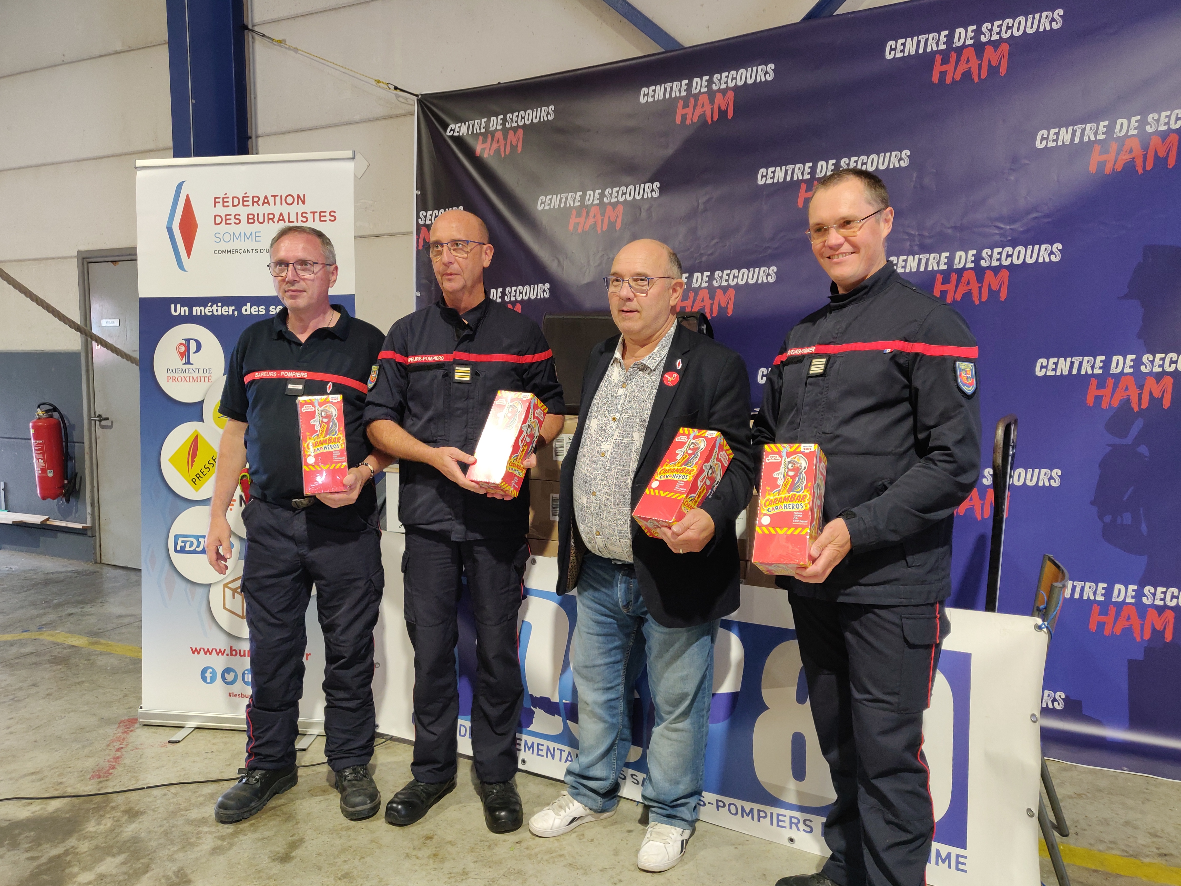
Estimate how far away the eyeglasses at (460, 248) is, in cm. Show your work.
Edges: (429, 246), (486, 243)
Physical size ≈ 16.5 cm
Size in pixels = √((486 − 429)² + (246 − 243)²) = 57 px
Focal length ≈ 850 px
Distance = focal length × physical size ÷ size in pixels = 850 × 16.5 ÷ 57 = 246.1 cm
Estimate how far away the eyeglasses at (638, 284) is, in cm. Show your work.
Edges: (609, 276), (673, 278)
Physical size ≈ 16.8 cm
Size in pixels = √((673 − 609)² + (278 − 276)²) = 64 px
Distance = focal length × physical size ÷ size in pixels = 850 × 16.8 ÷ 64 = 223.1 cm
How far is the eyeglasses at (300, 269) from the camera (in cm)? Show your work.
Edges: (267, 267), (333, 264)
Physical size ≈ 18.8 cm
Size in pixels = √((333 − 267)² + (267 − 264)²) = 66 px
Distance = focal length × physical size ÷ size in pixels = 850 × 18.8 ÷ 66 = 242.1 cm
